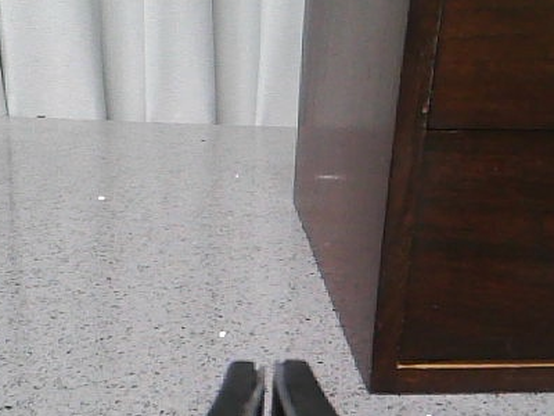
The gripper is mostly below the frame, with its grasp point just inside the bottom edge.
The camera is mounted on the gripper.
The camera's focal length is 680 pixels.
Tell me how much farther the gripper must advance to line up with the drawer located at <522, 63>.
0.153 metres
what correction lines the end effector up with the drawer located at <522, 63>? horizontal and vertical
right: 0.094 metres / up: 0.037 metres
